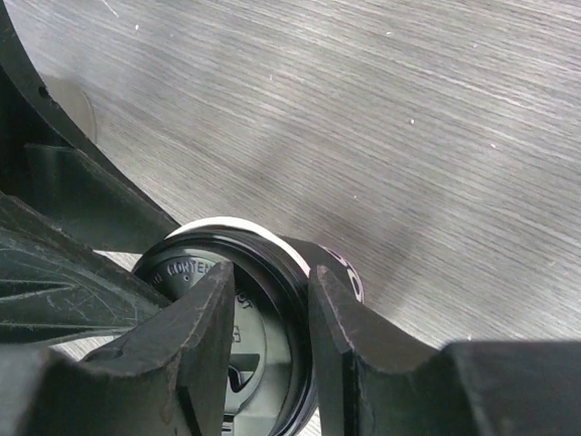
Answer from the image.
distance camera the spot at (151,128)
Its depth is about 324 mm.
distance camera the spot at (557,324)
Its depth is about 216 mm.
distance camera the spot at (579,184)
Its depth is about 214 mm.
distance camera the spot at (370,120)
Its depth is about 257 mm.
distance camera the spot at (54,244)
Its depth is about 130 mm.
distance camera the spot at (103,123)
Its depth is about 344 mm.
